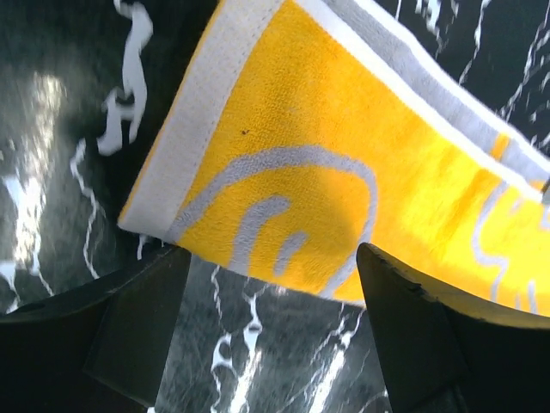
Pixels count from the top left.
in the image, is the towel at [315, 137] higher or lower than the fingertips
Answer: Higher.
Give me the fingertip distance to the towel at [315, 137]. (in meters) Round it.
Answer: 0.05 meters.
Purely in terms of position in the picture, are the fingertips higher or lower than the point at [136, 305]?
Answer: Higher.
